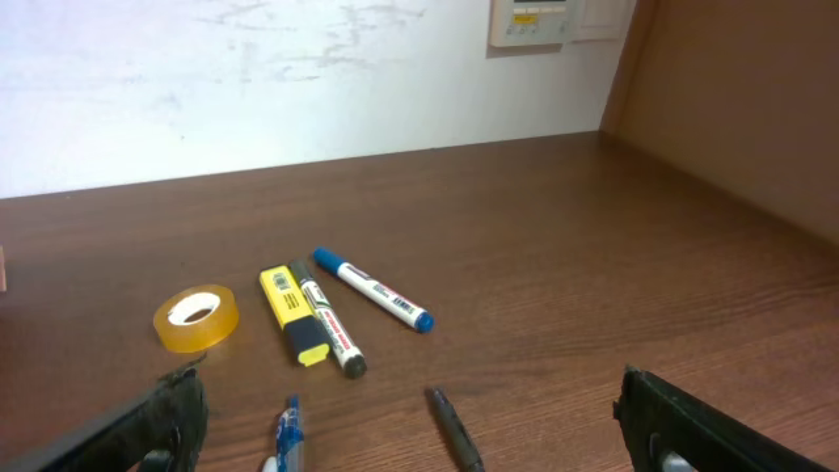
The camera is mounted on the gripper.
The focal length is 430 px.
[INFO] end effector aim correction toward the blue pen at (x=286, y=441): 0.074 meters to the left, 0.136 meters down.
[INFO] lateral and vertical gripper move to the black pen at (x=452, y=426): 0.022 meters to the right, 0.139 meters down.
[INFO] axial distance tip to the blue pen at (x=286, y=441): 0.098 meters.
[INFO] gripper advance to level with the black pen at (x=452, y=426): 0.112 meters.
